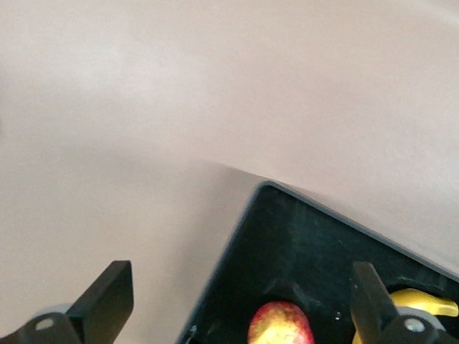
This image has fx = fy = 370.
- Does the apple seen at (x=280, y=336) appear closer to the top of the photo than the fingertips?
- No.
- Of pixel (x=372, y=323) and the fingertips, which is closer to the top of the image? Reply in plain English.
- The fingertips are closer to the top edge than pixel (x=372, y=323).
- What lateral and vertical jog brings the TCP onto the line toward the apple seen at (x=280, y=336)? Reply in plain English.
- Depth aside, aligning with the apple seen at (x=280, y=336) needs a move of 2.6 cm to the right and 16.1 cm down.
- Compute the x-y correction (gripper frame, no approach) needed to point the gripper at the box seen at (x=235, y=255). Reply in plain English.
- Aligning the claw with the box seen at (x=235, y=255) in the gripper frame takes 2.6 cm to the left and 10.2 cm down.
